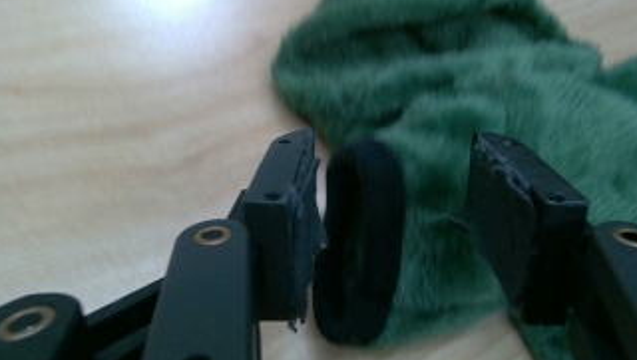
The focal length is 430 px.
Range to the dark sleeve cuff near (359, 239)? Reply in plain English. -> Along the camera's viewing axis, the dark sleeve cuff near (359, 239) is 10.4 centimetres out.
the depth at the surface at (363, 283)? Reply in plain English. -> The camera is separated from the surface at (363, 283) by 10.8 centimetres.
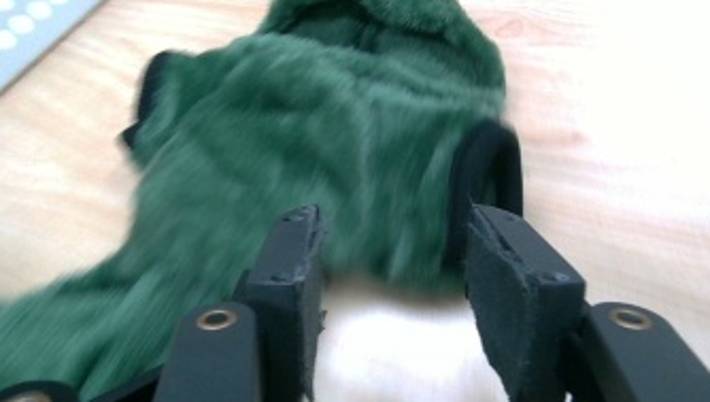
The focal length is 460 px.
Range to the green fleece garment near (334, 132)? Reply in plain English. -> Along the camera's viewing axis, the green fleece garment near (334, 132) is 16.9 centimetres out.
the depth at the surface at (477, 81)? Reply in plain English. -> The camera is separated from the surface at (477, 81) by 19.2 centimetres.
